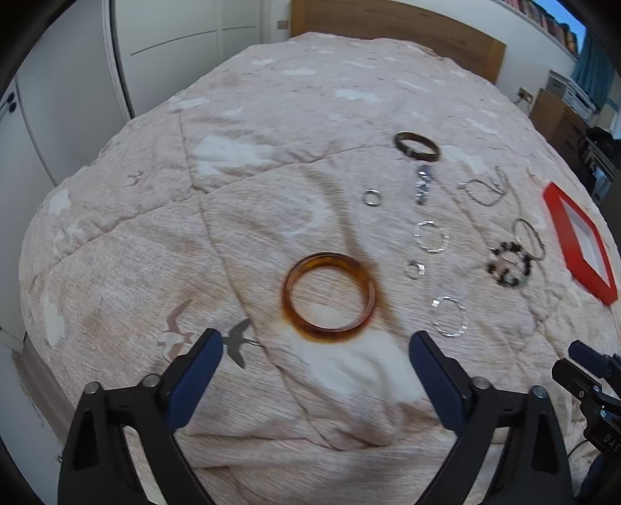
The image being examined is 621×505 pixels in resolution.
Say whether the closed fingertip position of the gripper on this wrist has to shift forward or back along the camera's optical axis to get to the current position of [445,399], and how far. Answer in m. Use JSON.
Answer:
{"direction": "back", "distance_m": 0.064}

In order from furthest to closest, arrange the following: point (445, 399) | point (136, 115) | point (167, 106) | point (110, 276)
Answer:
1. point (136, 115)
2. point (167, 106)
3. point (110, 276)
4. point (445, 399)

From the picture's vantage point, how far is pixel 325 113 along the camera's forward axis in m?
0.33

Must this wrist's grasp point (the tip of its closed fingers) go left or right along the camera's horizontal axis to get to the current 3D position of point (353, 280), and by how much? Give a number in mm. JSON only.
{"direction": "right", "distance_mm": 32}

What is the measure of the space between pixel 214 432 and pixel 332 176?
262 mm

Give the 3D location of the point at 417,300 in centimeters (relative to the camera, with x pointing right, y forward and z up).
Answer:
(8.6, 18.7, -3.0)

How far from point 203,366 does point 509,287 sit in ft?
0.92

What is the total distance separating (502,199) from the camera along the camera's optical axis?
0.853ft

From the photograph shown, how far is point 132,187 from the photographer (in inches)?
9.15

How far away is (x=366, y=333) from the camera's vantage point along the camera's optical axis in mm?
170

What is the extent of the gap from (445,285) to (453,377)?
0.494 ft

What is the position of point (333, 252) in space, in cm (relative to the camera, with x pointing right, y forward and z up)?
(1.5, 20.6, 1.1)

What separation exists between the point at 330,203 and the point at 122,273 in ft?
0.72

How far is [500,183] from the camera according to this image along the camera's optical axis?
282 millimetres

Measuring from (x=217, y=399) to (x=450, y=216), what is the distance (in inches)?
11.27

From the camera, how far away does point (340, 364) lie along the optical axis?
157mm

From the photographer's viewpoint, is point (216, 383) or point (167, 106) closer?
point (216, 383)

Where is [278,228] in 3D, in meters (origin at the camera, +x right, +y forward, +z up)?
(-0.034, 0.212, 0.032)

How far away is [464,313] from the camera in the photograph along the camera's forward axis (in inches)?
7.19

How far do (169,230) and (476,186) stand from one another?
380mm

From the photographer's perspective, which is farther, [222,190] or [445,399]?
[222,190]

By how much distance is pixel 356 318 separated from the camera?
0.582ft

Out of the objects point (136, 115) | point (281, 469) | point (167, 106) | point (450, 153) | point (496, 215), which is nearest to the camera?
point (281, 469)

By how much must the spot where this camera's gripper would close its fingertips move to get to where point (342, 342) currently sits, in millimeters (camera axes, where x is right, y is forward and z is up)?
(20, 36, -22)

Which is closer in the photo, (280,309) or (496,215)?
(280,309)

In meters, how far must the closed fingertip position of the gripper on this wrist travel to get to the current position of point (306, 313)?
0.05

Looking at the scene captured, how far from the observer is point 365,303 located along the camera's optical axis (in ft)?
0.61
